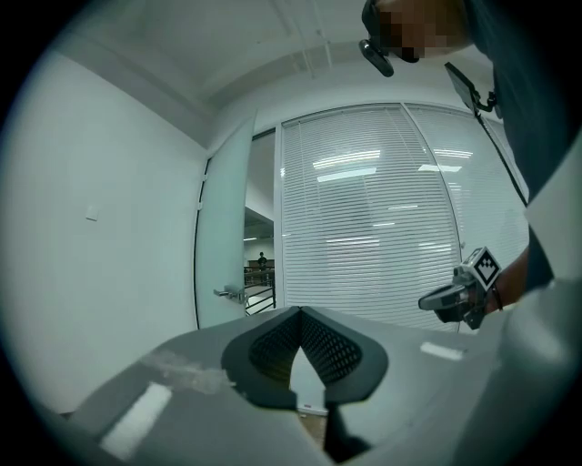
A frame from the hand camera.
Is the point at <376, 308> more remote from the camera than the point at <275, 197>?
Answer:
no
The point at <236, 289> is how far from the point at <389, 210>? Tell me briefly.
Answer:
Close to 93.2 cm.
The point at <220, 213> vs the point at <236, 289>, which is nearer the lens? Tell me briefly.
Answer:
The point at <236, 289>, by the look of it.
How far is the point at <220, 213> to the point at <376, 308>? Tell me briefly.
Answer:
About 110.7 cm, straight-line.
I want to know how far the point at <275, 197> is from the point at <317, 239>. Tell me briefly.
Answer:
Best guess: 40.6 cm.
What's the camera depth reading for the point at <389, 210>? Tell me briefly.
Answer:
70.2 cm, roughly.
